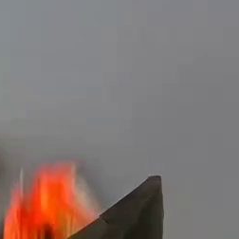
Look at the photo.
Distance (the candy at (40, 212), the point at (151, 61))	9.6 centimetres
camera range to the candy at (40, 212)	16.4 centimetres
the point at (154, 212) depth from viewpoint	9.1 centimetres
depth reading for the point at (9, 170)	18.0 centimetres
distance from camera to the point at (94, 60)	16.7 centimetres
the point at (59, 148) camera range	17.5 centimetres
